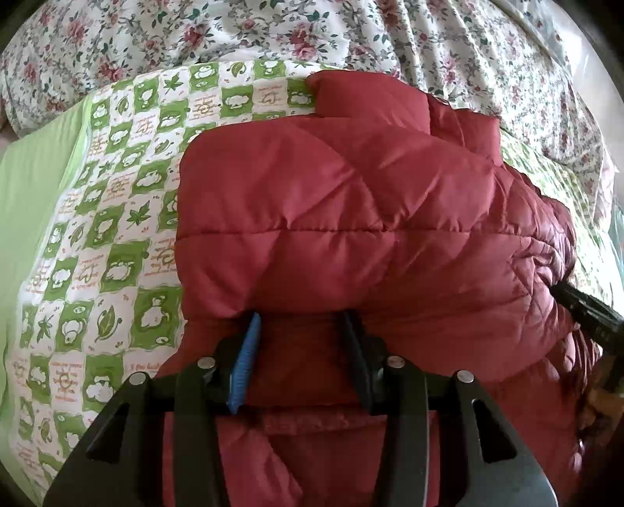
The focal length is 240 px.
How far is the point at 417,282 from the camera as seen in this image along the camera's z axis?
10.5 cm

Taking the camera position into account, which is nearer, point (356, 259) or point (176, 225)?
point (356, 259)

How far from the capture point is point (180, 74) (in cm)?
20.8

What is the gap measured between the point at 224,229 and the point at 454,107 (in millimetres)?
425

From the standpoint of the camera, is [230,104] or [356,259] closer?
[356,259]

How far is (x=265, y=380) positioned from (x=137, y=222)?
0.171 metres

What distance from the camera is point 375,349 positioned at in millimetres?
83

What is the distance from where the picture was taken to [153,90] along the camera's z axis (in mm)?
209

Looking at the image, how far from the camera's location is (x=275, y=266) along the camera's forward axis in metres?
0.100

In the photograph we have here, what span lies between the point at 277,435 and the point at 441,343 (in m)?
0.090

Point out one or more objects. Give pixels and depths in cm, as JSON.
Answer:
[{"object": "red jacket", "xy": [350, 218], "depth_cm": 10.1}]

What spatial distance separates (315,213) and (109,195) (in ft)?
0.726

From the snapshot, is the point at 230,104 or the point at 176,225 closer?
the point at 176,225

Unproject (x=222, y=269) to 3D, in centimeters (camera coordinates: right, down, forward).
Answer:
(-3.3, 0.6, 9.9)

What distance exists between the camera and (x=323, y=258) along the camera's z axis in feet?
0.327

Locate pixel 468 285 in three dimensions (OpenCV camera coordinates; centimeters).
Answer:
(8.9, 1.6, 10.5)

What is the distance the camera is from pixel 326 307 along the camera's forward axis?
0.353 feet

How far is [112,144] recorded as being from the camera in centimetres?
21.4
